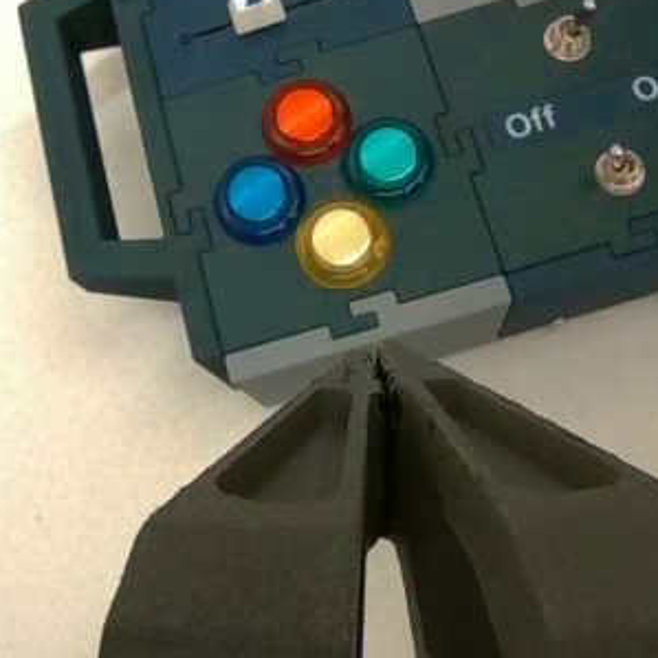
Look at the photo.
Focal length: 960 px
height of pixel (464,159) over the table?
Measured up from the table, pixel (464,159) is at 8.6 centimeters.

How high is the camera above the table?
The lens's height over the table is 40.5 centimeters.

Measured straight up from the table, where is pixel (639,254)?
Pixel (639,254) is 8.5 centimeters above the table.

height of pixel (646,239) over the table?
Measured up from the table, pixel (646,239) is at 8.6 centimeters.

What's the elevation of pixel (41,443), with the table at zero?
Measured up from the table, pixel (41,443) is at 0.0 centimeters.

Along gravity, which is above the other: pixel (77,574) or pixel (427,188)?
Of pixel (77,574) and pixel (427,188), pixel (427,188) is higher.

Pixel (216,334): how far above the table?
Relative to the table, the height of pixel (216,334) is 8.6 centimeters.

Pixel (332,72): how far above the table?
Pixel (332,72) is 8.6 centimeters above the table.

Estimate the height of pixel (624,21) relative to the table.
Relative to the table, the height of pixel (624,21) is 8.5 centimeters.

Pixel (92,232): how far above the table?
Measured up from the table, pixel (92,232) is at 8.4 centimeters.

